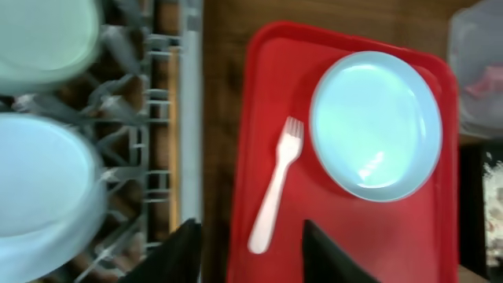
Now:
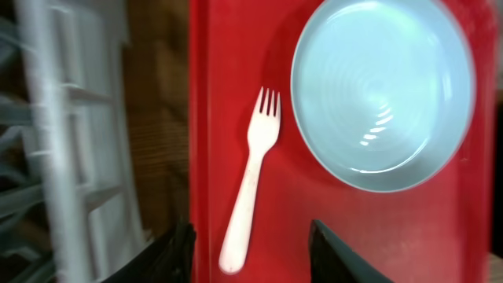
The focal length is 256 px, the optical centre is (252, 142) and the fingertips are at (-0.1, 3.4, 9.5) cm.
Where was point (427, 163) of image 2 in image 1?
[409, 183]
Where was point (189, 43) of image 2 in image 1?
[241, 82]
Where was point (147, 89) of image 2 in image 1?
[209, 110]
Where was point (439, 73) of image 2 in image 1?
[417, 119]
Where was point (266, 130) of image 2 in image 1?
[290, 147]
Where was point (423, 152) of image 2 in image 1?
[405, 175]
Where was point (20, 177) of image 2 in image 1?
[123, 161]
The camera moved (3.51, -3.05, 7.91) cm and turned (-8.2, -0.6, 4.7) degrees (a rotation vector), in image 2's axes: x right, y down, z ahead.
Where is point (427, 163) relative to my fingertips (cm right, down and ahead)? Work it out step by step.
Match in image 1: (409, 183)
Lens distortion: small
With the camera's turn undone = (409, 183) rotated by (8.2, 0.6, -4.7) degrees = (413, 133)
Shift in y = 133 − 163 = -30 px
Pixels from centre = 133 − 142 = -9 px
Depth = (focal length × move down − pixels from centre × move ahead) / shift = (256 × (-3.05) − (-9) × 7.91) / (-30) = (-780.8 − (-71.19)) / (-30) = -709.61 / (-30) = 23.7 cm
Right of the camera ≈ 16.5 cm
Down from the camera ≈ 1.9 cm
Offset = (right, down, depth) − fingertips = (16.5, 1.9, 23.7) − (-0.1, 3.4, 9.5) = (16.6, -1.5, 14.2) cm
Would the fingertips close on that exact spot? no
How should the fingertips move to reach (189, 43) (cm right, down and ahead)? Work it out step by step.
Match in image 1: (241, 82)
Lens distortion: small
With the camera's turn undone = (241, 82) rotated by (8.2, 0.6, -4.7) degrees = (237, 43)
Shift in x = 237 − 189 = 48 px
Pixels from centre = 237 − 252 = -15 px
Depth = (focal length × move right − pixels from centre × move ahead) / shift = (256 × 3.51 − (-15) × 7.91) / 48 = (898.56 − (-118.65)) / 48 = 1017.21 / 48 = 21.2 cm
Right of the camera = (x − centre x) × depth / focal length = (189 − 252) × 21.2 / 256 = -5.2 cm
Down from the camera = (y − centre y) × depth / focal length = (43 − 142) × 21.2 / 256 = -8.2 cm
Offset = (right, down, depth) − fingertips = (-5.2, -8.2, 21.2) − (-0.1, 3.4, 9.5) = (-5.1, -11.6, 11.7) cm
Would the fingertips close on that exact spot? no
